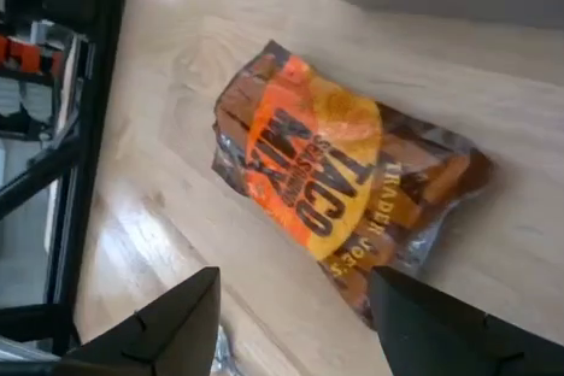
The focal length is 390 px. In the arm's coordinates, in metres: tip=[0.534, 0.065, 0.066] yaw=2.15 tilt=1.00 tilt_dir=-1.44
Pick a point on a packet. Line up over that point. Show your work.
Packet: at (344, 177)
Going straight down, the gripper lands at: (415, 266)
Error right in the image ~ -0.016 m
Error up in the image ~ 0.033 m
Image right, in the arm's axes = (cos(yaw), sin(yaw)) = (cos(2.15), sin(2.15)) = (-0.547, 0.837)
Image up, in the arm's axes = (-sin(yaw), cos(yaw)) = (-0.837, -0.547)
Move = error right * image right + error up * image up = -0.016 * (-0.547, 0.837) + 0.033 * (-0.837, -0.547) = (-0.019, -0.031) m
Target = tip + move = (0.534, 0.065) + (-0.019, -0.031) = (0.515, 0.034) m
Distance to move = sqrt((-0.019)**2 + (-0.031)**2) = 0.036 m
Already lined up (within 0.02 m)? 0.036 >= 0.02, so no
